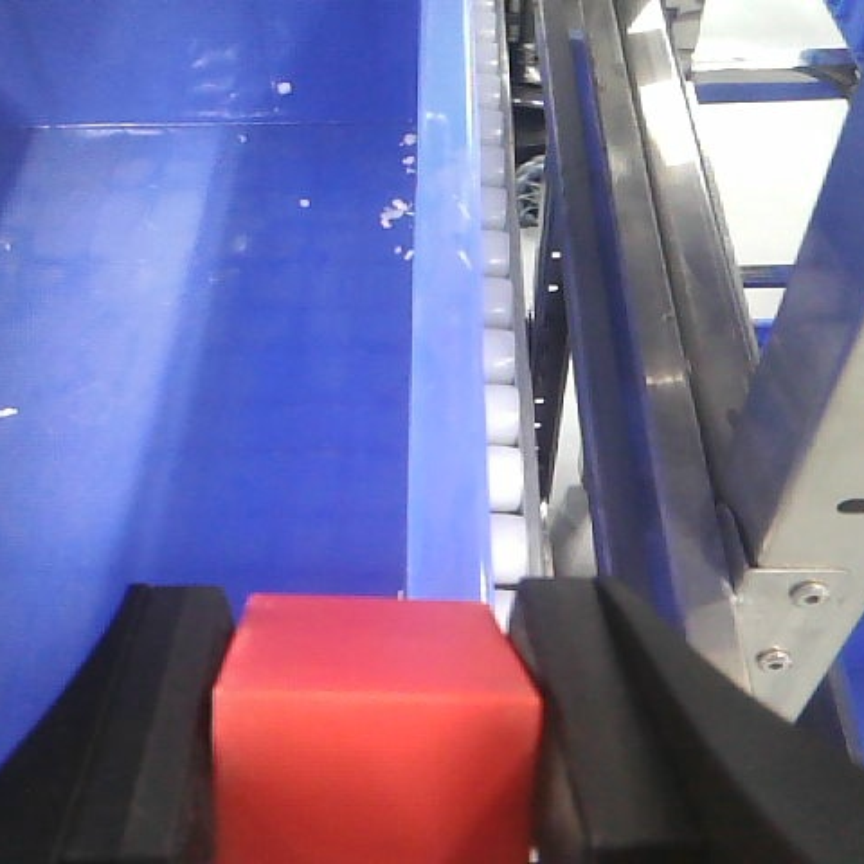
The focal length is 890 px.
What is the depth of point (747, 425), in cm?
33.5
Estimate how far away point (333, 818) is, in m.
0.091
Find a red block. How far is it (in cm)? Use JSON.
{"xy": [373, 722], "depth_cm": 8.9}
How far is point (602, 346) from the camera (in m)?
0.470
